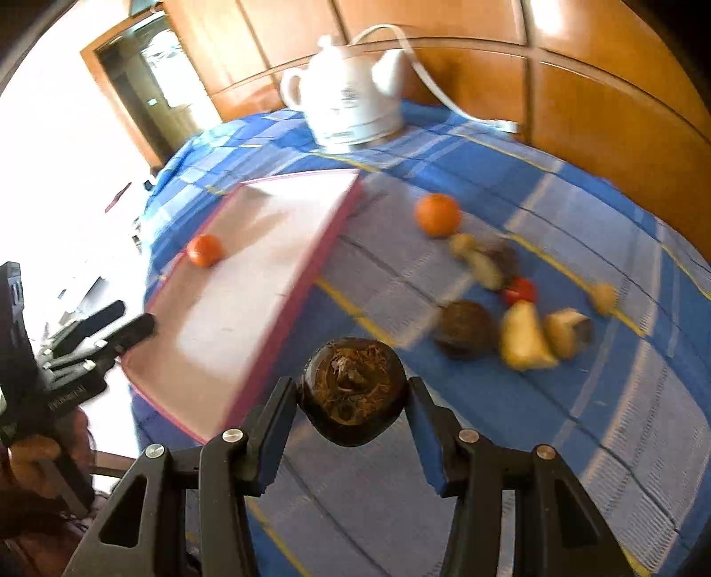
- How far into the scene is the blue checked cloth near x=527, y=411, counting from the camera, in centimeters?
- 14.4 cm
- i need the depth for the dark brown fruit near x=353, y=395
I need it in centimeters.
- 10.6 cm
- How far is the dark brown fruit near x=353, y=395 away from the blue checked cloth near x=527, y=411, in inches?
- 5.0 in
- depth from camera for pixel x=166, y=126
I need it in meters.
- 2.664 m
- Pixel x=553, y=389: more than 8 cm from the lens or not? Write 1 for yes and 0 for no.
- 1
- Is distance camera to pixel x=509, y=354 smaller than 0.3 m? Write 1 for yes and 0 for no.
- 1
